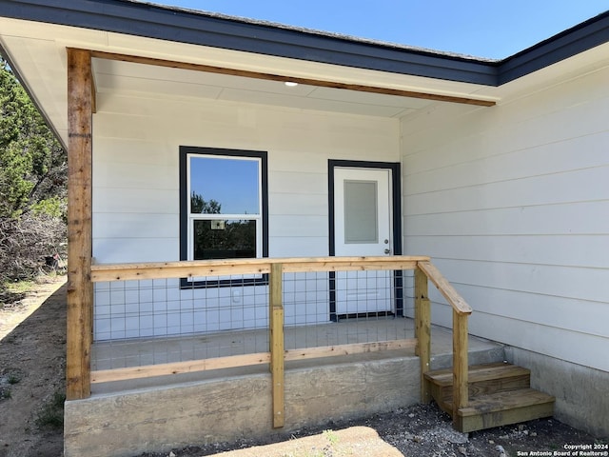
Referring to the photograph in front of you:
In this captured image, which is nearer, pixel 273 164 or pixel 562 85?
pixel 562 85

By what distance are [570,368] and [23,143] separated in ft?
35.6

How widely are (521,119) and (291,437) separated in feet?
10.5

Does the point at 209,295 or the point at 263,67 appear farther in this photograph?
the point at 209,295

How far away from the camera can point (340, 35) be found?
9.96ft

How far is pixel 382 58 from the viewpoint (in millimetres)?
3172

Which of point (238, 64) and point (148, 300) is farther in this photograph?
point (148, 300)

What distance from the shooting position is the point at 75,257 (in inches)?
104

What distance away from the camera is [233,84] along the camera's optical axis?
12.8 ft

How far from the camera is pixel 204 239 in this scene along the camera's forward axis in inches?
176

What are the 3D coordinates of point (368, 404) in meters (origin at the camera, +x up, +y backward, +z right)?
(-1.37, -3.31, 0.50)

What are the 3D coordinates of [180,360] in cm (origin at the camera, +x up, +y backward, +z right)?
(-107, -345, -101)

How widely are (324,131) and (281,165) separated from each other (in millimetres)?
665

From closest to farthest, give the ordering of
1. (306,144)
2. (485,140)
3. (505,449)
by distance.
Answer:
(505,449), (485,140), (306,144)

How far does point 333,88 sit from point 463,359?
95.1 inches

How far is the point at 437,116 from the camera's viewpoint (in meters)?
4.64

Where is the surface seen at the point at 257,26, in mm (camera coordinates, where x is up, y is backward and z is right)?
(1332, -2805, -310)

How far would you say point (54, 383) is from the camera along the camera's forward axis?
3.96 metres

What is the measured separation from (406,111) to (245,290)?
2.73 meters

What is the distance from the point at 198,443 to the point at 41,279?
30.5 feet

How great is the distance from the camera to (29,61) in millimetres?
2971

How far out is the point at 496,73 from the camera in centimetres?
353

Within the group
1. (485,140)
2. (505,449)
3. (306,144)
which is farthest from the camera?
(306,144)
